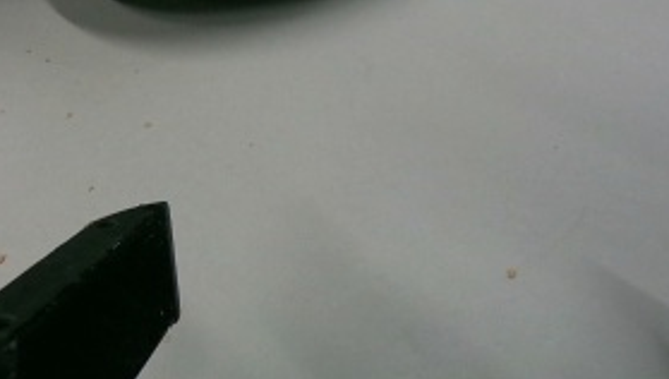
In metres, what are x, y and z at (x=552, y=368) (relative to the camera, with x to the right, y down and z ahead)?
(0.044, 0.036, 0.101)

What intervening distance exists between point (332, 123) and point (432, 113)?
1.15 inches

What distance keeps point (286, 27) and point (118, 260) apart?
0.413 ft

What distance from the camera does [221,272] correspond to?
0.432 ft

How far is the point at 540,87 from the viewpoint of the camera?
14.2cm

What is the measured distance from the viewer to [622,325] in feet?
0.336

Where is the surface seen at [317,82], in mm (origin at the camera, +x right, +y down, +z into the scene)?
(-5, -33, 163)

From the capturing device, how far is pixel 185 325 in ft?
0.412

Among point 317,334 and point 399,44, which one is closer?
point 317,334

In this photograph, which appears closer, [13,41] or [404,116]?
[404,116]

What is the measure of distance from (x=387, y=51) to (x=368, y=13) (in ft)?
0.071

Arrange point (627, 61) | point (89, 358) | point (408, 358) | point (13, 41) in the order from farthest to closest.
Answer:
point (13, 41) → point (627, 61) → point (408, 358) → point (89, 358)

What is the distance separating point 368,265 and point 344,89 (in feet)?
0.195

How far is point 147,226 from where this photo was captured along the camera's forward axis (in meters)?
0.082

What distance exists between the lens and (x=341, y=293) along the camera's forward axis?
4.76 inches

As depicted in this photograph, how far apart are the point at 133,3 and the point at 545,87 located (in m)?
0.162

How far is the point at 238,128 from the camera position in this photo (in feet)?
0.520

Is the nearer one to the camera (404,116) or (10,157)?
(404,116)

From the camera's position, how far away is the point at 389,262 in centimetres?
12.3

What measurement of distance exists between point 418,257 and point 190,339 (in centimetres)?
5.6

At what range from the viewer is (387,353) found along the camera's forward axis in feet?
0.363

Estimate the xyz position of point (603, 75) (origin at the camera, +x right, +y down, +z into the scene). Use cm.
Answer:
(7.6, -3.2, 13.9)

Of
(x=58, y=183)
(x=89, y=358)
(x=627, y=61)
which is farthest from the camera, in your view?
(x=58, y=183)
